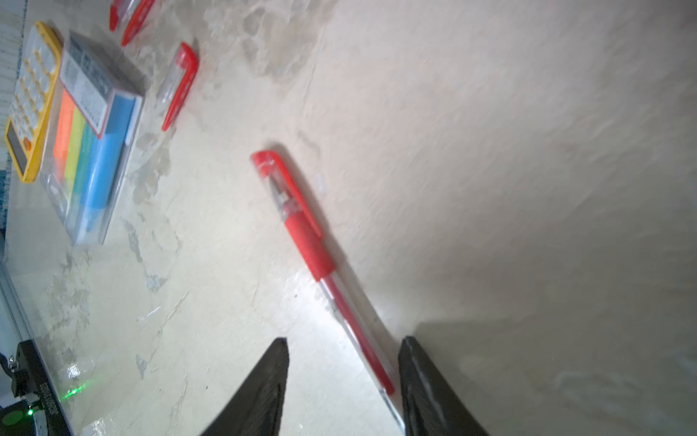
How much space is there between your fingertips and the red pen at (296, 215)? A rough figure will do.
I estimate 2 inches.
